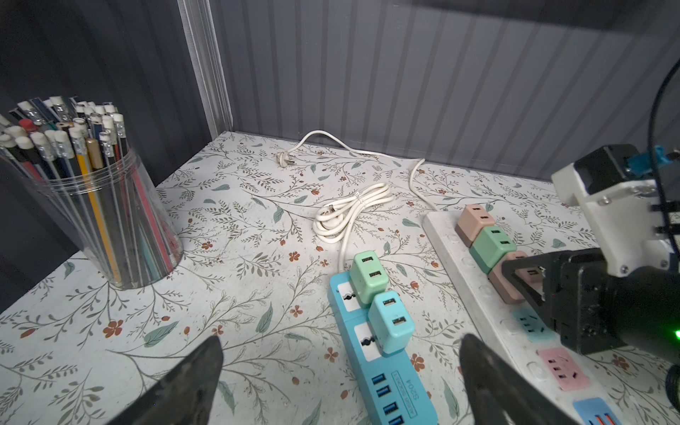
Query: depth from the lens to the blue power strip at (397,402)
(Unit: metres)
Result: 0.207
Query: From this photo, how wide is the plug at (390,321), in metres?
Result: 0.037
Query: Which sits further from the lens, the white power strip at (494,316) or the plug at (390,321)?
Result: white power strip
